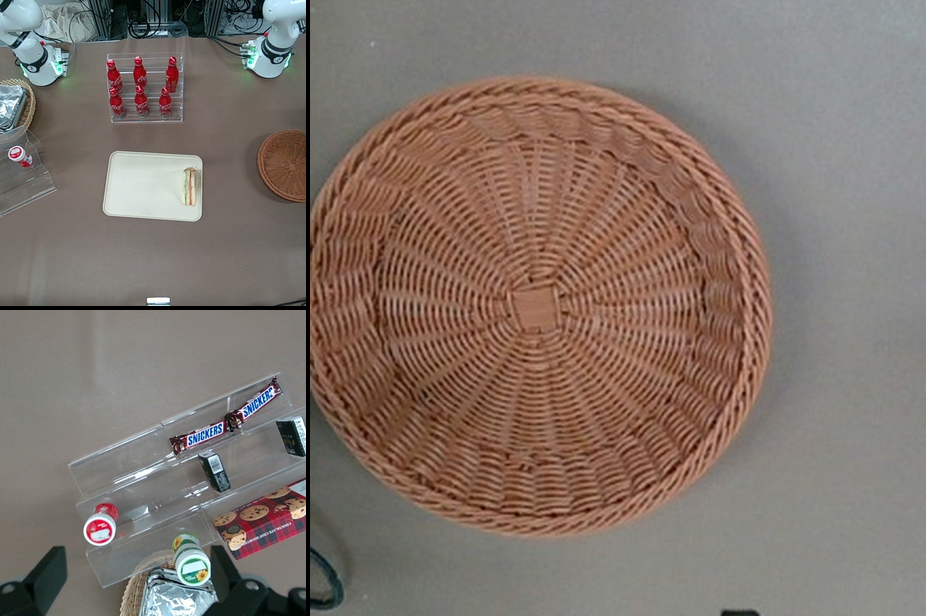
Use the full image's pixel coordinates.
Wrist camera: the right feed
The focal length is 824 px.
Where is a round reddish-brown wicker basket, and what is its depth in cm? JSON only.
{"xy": [533, 308], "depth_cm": 54.2}
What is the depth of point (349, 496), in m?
0.60
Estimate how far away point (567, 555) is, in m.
0.61
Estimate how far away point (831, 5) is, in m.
0.50
